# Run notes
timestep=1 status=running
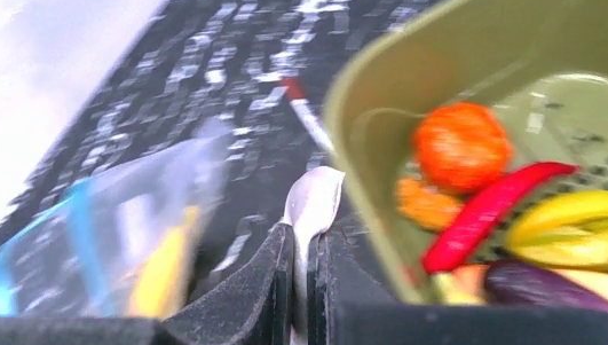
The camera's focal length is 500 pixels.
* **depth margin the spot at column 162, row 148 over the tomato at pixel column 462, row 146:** 0.229 m.
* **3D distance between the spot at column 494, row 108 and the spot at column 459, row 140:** 0.098 m.
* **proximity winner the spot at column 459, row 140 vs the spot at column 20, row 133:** The spot at column 459, row 140.
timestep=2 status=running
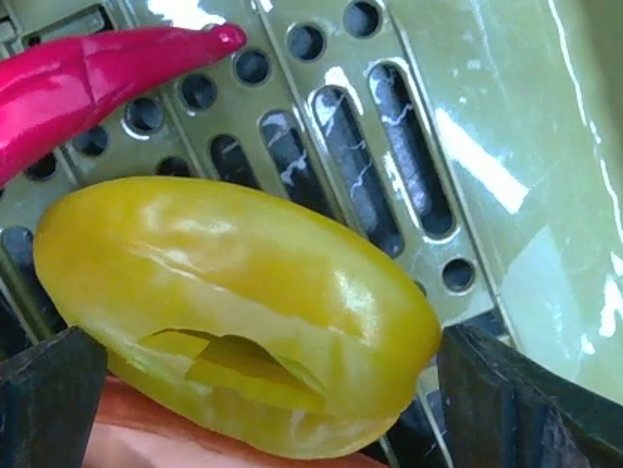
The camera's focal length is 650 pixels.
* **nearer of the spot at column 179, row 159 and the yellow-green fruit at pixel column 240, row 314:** The yellow-green fruit at pixel column 240, row 314.
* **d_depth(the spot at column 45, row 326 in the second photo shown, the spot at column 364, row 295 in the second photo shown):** 0.055 m.
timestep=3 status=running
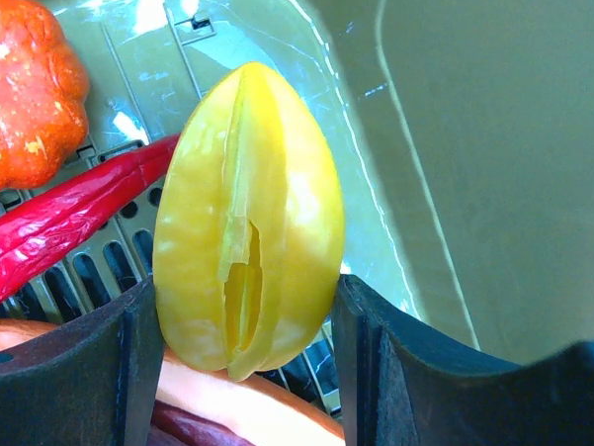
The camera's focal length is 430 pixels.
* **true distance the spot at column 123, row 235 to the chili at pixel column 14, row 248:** 0.061 m.
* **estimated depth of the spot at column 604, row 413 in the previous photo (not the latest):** 0.089 m.
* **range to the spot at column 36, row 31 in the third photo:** 0.156 m.
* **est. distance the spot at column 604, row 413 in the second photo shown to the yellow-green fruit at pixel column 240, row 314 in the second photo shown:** 0.072 m.
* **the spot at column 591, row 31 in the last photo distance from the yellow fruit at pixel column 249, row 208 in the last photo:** 0.103 m.
